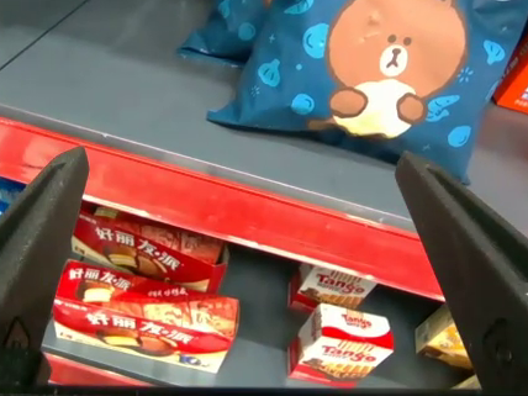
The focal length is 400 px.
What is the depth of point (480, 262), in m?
0.083
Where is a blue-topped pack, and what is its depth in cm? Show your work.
Location: (392, 30)
Opposite edges: (269, 11), (504, 65)
Span in pixels = √((504 − 269)² + (65 − 11)²) = 241 px
Physical span ≈ 15.4 cm
Distance from the camera = focal length × physical span ÷ span in pixels = 400 × 15.4 ÷ 241 = 25.6 cm
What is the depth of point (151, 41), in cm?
35.7
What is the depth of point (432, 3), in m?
0.231
